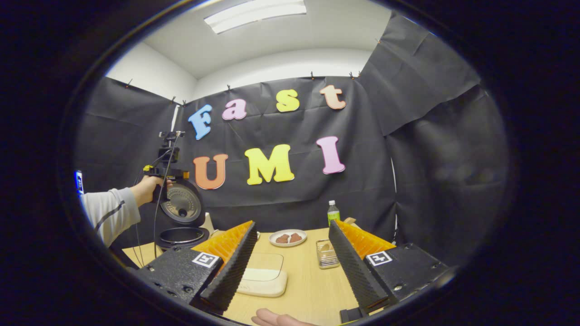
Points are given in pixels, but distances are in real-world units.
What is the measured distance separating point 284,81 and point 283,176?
40.04 inches

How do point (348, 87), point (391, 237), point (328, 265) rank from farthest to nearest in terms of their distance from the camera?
point (348, 87), point (391, 237), point (328, 265)

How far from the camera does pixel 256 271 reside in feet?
1.21

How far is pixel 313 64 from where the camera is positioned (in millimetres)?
1285

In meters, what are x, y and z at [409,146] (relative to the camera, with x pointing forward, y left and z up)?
(0.695, -0.770, 0.143)

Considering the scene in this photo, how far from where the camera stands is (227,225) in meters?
0.90

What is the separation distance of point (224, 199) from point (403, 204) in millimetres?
1300

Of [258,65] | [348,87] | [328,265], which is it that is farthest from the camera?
[258,65]

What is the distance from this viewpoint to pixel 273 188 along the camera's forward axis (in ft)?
3.39

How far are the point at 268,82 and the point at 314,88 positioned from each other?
1.448 feet

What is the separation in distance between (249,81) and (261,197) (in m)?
1.31

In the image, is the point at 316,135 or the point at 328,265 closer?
the point at 328,265

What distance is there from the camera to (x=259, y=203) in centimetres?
100.1

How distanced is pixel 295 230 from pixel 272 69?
1.85 m

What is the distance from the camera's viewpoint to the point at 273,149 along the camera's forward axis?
1.10 meters

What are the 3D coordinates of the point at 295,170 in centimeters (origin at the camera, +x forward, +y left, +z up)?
(104.7, -3.6, -3.7)

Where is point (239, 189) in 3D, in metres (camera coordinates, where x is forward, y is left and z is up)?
(1.000, 0.365, -0.194)

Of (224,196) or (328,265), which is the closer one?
(328,265)

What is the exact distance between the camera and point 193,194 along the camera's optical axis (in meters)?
0.50

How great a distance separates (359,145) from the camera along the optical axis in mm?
994

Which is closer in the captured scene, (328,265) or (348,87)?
(328,265)

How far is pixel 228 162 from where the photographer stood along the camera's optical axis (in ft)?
3.36

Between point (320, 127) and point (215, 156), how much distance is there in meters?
0.86
